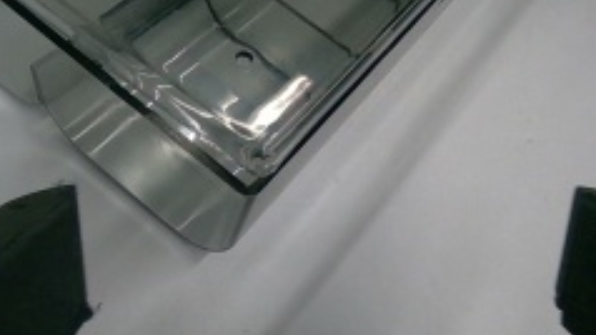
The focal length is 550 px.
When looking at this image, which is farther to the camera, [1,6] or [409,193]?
[409,193]

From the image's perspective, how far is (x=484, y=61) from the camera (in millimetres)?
201

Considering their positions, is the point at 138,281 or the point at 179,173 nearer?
the point at 179,173

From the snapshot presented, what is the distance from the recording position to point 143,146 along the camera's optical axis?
0.113m

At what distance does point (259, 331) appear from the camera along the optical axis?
0.443ft

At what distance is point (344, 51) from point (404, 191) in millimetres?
52

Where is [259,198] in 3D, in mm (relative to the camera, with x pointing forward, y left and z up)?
(106, 8, -6)

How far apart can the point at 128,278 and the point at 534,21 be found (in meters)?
0.182

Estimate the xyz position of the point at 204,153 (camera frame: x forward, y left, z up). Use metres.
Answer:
(0.101, 0.018, 0.003)

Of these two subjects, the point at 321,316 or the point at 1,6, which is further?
the point at 321,316

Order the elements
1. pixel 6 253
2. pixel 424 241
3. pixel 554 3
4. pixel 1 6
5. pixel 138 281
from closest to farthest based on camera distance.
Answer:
pixel 6 253 → pixel 1 6 → pixel 138 281 → pixel 424 241 → pixel 554 3

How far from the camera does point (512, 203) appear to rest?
17.4 centimetres

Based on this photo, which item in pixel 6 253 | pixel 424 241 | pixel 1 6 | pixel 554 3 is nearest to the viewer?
pixel 6 253

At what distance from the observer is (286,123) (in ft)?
0.352

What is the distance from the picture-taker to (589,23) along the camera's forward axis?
0.745 feet

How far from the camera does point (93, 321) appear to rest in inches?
4.96

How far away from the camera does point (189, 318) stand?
0.132 m

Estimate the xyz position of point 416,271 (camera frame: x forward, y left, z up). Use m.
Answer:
(0.154, -0.033, -0.029)

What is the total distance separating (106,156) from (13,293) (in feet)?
0.232

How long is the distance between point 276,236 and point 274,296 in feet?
0.055

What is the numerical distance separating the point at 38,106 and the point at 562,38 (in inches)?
7.56

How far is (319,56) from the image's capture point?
0.180 metres

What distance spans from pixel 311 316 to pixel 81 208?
0.216 feet
